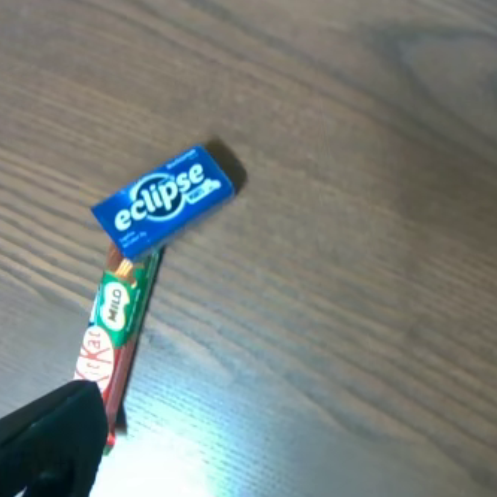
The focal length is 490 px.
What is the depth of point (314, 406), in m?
0.306
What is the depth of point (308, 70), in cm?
33.9
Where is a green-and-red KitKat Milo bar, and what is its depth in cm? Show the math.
Pixel: (117, 315)
Edge pixels: (84, 337), (134, 349)
Apparent span = √((134 - 84)² + (349 - 337)²) = 51 px
Real span ≈ 3.0 cm
Depth = focal length × real span / apparent span = 490 × 3.0 / 51 = 28.8 cm
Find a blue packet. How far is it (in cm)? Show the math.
Pixel: (187, 185)
Edge pixels: (111, 236), (219, 167)
Apparent span = √((219 - 111)² + (236 - 167)²) = 128 px
Real span ≈ 7.6 cm
Depth = focal length × real span / apparent span = 490 × 7.6 / 128 = 29.1 cm
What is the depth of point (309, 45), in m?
0.342
